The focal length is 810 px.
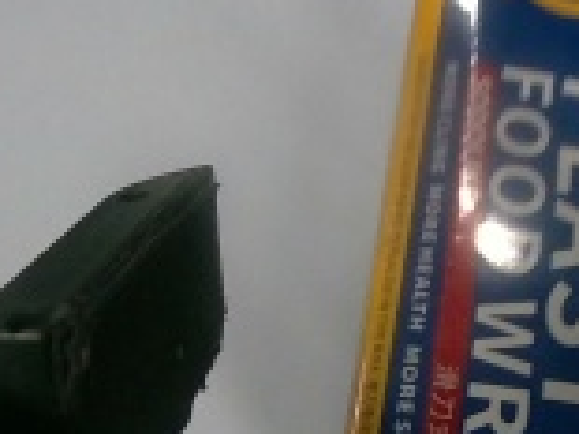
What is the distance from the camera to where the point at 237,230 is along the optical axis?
7.90 inches

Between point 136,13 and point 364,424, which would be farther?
point 136,13

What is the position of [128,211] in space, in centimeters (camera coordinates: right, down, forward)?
(-1.6, -0.1, 8.8)

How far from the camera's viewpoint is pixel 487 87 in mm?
147

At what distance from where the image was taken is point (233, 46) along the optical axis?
220 millimetres

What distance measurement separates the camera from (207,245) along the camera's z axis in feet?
0.307

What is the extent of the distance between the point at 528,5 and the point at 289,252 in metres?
0.081

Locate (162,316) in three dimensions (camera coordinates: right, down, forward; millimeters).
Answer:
(-12, 10, 85)

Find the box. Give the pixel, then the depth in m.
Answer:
(536, 218), 0.136 m

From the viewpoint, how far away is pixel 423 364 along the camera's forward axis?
13.0cm

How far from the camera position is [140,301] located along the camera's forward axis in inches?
3.18

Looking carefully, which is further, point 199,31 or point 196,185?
point 199,31

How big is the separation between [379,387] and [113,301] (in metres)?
0.064

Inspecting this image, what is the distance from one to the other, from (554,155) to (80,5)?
143mm

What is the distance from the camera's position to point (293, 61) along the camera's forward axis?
0.710ft

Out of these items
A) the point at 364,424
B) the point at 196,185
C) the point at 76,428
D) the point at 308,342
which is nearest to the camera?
the point at 76,428

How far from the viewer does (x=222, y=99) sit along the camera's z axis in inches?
8.43

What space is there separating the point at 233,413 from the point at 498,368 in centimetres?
7.5
